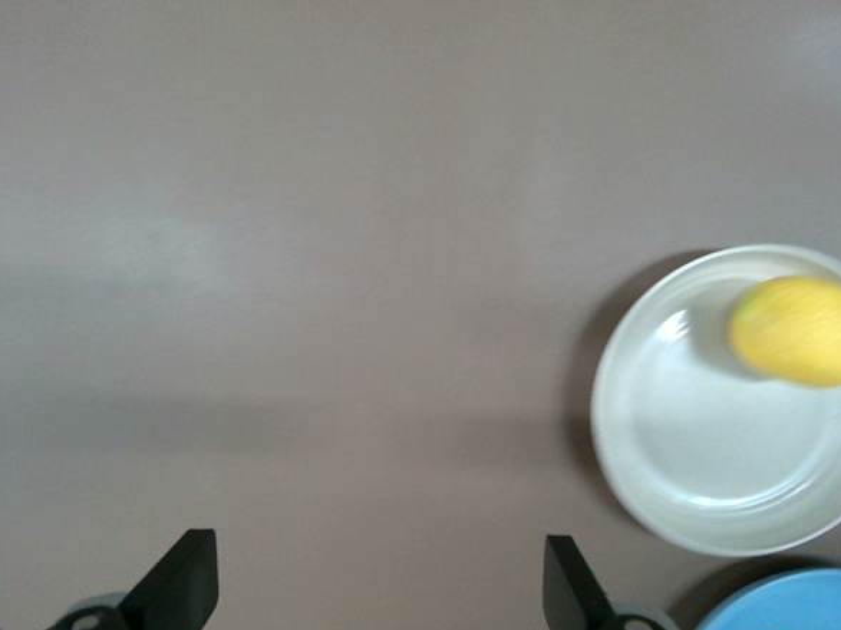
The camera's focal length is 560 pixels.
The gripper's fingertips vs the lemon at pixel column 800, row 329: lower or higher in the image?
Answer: Lower
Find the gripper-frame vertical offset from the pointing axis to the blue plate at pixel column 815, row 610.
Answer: Down: 13.5 cm
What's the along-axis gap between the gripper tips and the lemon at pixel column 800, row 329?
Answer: Roughly 14.0 cm
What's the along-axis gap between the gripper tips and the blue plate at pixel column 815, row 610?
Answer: Roughly 20.4 cm
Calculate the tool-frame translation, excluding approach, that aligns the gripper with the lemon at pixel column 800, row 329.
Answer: Right: 21.7 cm; up: 6.2 cm
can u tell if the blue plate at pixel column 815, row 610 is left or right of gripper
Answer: Right
